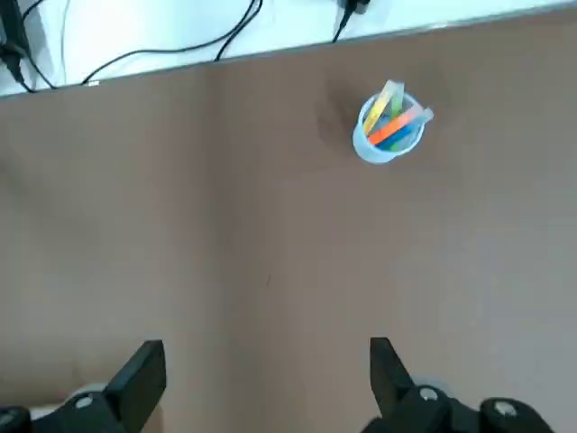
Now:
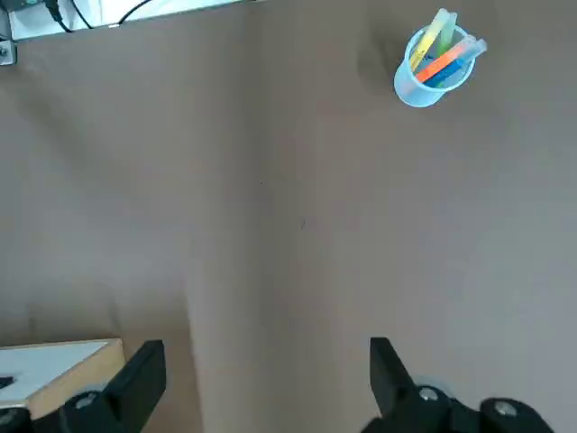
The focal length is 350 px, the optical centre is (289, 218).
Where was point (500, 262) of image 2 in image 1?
[462, 312]
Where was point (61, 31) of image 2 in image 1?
[22, 91]
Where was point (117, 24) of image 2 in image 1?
[80, 85]
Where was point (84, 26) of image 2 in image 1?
[46, 86]
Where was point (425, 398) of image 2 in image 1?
on the gripper
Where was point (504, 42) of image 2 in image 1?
[453, 102]
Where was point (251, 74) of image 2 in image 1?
[213, 132]
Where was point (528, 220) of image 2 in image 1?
[486, 270]
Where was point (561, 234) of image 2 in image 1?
[517, 283]
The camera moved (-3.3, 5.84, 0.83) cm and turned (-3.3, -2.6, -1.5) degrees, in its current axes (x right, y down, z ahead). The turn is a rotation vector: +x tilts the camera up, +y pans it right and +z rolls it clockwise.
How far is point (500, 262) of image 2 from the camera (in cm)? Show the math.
In image 1: (462, 312)
Lens distortion: small
Corrected for the turn = (462, 312) rotated by (3.3, 2.6, 1.5) degrees = (477, 297)
Shift in y = 297 − 262 = 35 px
Pixels from centre = 297 − 218 = 79 px
Depth = (focal length × move down − pixels from centre × move ahead) / shift = (350 × 5.84 − 79 × 0.83) / 35 = (2044 − 65.57) / 35 = 1978.43 / 35 = 56.5 cm
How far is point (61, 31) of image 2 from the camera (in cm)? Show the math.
In image 1: (22, 91)
Lens distortion: small
Corrected for the turn = (22, 91) rotated by (3.3, 2.6, 1.5) degrees = (44, 66)
Shift in y = 66 − 31 = 35 px
Pixels from centre = 66 − 218 = -152 px
Depth = (focal length × move down − pixels from centre × move ahead) / shift = (350 × 5.84 − (-152) × 0.83) / 35 = (2044 − (-126.16)) / 35 = 2170.16 / 35 = 62.0 cm
